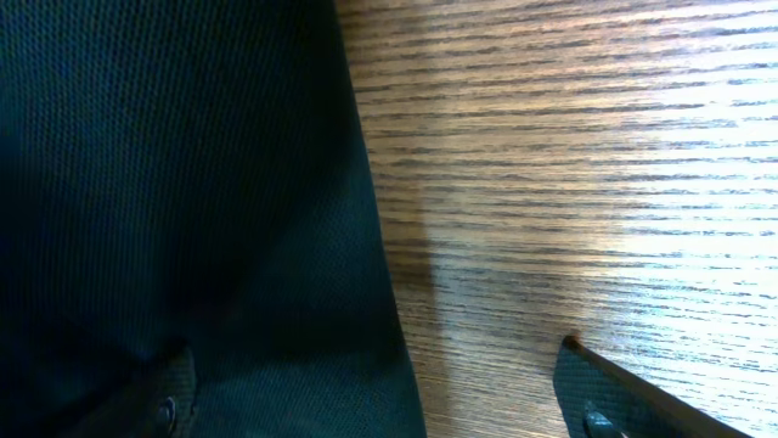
Input: Looking at the gripper, is the garment at (190, 232) off to its left or its right?
Output: Left for the garment at (190, 232).
Input: Estimate the camera's range to the garment at (190, 232). No need to be exact.
Output: It's 8cm away.
